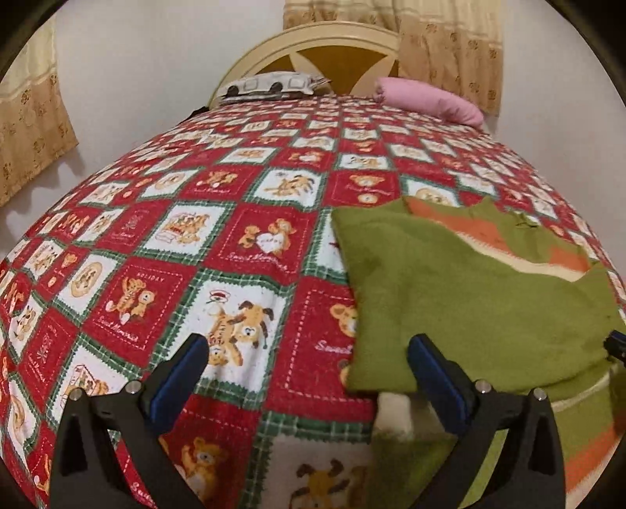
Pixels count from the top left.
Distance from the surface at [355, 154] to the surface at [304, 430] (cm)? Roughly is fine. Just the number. 38
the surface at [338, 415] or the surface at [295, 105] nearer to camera surface at [338, 415]
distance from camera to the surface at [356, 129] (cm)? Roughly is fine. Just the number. 50
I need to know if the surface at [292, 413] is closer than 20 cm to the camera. Yes
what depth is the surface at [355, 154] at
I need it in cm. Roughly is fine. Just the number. 36
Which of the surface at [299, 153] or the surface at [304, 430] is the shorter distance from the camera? surface at [304, 430]
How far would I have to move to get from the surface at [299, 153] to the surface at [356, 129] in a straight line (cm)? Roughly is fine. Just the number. 24
